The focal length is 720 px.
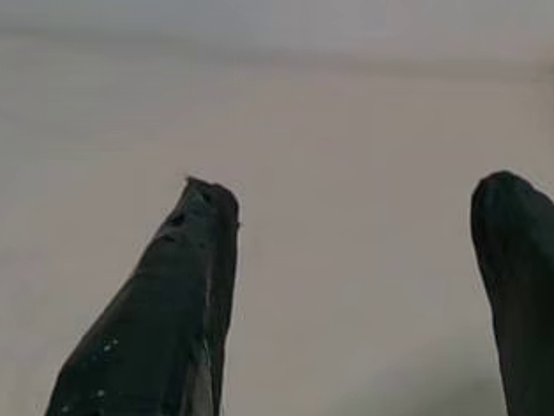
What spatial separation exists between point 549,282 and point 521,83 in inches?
33.33

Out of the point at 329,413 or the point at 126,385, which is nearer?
the point at 126,385

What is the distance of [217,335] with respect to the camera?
3.29 inches

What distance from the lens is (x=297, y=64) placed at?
886mm

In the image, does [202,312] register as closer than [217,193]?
Yes

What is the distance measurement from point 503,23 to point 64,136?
526 millimetres

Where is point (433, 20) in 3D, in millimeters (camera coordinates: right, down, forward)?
(188, -226, 845)

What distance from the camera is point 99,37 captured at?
896 millimetres

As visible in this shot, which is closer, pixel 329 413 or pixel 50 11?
pixel 329 413

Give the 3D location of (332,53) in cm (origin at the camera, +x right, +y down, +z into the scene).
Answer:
(7.0, -19.3, 88.2)

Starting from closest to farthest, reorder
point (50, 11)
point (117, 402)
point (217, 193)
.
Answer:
point (117, 402) → point (217, 193) → point (50, 11)

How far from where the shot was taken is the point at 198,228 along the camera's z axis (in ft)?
0.289

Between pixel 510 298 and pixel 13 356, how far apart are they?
517 millimetres

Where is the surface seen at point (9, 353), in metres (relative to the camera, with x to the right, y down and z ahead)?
(-0.198, 0.107, 0.547)

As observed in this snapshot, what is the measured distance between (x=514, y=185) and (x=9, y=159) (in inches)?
28.90

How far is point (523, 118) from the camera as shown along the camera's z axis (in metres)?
0.810

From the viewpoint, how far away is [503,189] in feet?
0.324

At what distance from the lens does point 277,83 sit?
0.855 metres

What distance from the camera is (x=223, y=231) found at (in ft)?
0.303

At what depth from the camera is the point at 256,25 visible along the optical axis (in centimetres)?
86.7

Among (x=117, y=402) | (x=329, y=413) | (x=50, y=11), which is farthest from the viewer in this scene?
(x=50, y=11)

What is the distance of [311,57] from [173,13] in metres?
0.178
